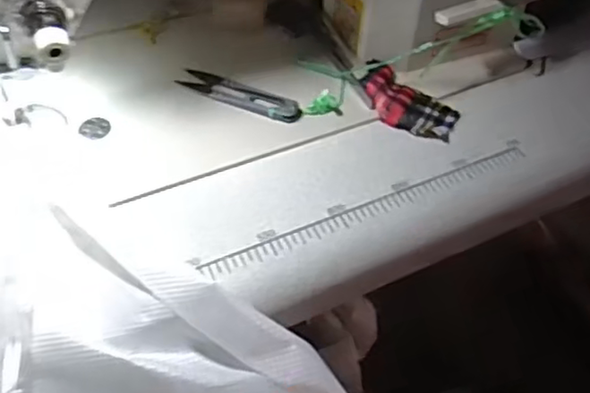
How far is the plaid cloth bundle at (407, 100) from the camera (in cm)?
50.2
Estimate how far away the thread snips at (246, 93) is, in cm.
50.1
